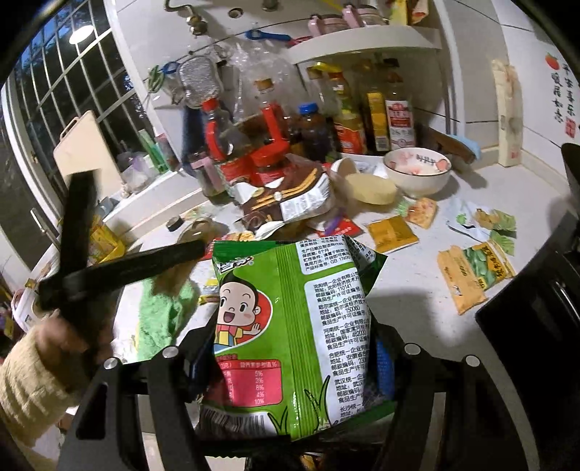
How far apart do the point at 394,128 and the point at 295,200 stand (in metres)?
0.300

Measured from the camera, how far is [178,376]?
6.5 cm

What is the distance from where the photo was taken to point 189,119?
431mm

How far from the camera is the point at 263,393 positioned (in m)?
0.070

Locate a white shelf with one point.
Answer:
(363, 44)

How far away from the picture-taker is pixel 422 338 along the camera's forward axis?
0.637 feet

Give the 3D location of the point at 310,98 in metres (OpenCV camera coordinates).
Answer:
(0.044, -0.359, 0.431)

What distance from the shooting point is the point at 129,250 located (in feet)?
1.906

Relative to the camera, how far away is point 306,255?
0.105 meters

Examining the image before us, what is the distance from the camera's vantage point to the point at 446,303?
210 mm

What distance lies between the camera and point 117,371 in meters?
0.056

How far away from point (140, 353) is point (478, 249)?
0.511m

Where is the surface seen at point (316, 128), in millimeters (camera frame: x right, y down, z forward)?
(50, -257, 414)

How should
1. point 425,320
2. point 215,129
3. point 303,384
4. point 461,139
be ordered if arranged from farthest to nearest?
1. point 215,129
2. point 461,139
3. point 425,320
4. point 303,384

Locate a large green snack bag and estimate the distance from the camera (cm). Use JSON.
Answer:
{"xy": [290, 290], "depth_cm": 9.5}

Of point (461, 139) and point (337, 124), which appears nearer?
point (461, 139)

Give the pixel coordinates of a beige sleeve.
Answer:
(36, 362)

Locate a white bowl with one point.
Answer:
(417, 170)

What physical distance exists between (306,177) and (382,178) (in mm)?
144

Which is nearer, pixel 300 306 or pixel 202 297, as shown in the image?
pixel 300 306

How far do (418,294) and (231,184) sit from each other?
407mm
